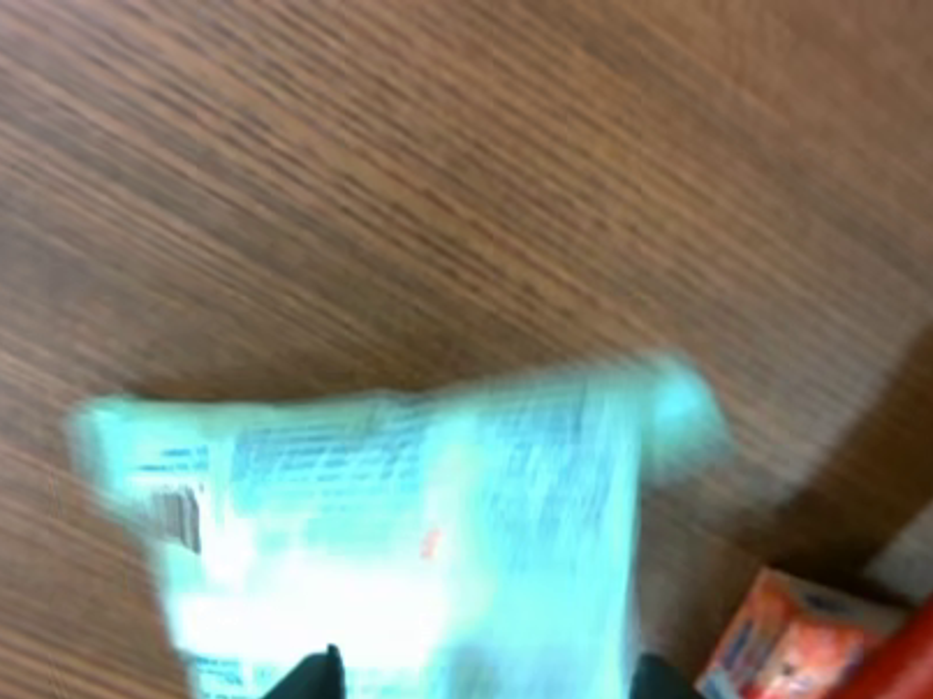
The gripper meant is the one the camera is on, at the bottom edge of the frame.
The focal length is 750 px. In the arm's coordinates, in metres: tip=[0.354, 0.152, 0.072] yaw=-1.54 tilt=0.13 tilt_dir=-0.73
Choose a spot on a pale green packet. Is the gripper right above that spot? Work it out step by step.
Pale green packet: pixel (392, 524)
Going straight down, the gripper lands at: (458, 478)
Error right in the picture ≈ -0.013 m
Error up in the picture ≈ -0.010 m
Picture right, in the arm's axes = (cos(yaw), sin(yaw)) = (cos(-1.54), sin(-1.54)) = (0.031, -1.000)
Picture up, in the arm's axes = (-sin(yaw), cos(yaw)) = (1.000, 0.031)
Move = error right * picture right + error up * picture up = -0.013 * (0.031, -1.000) + (-0.010) * (1.000, 0.031) = (-0.010, 0.013) m
Target = tip + move = (0.354, 0.152) + (-0.010, 0.013) = (0.344, 0.165) m
Distance to move = sqrt((-0.010)^2 + 0.013^2) = 0.016 m
Lined up (within 0.02 m)? 0.016 < 0.02, so yes
